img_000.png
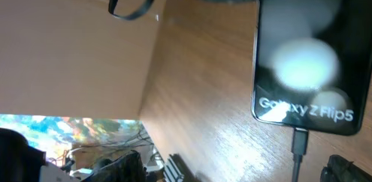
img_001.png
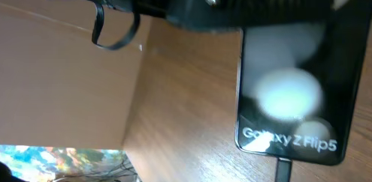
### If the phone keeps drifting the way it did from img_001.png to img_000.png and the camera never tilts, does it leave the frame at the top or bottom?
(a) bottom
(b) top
(b)

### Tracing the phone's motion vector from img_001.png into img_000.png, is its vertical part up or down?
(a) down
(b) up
(b)

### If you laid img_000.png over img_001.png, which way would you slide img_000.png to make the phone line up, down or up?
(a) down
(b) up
(a)

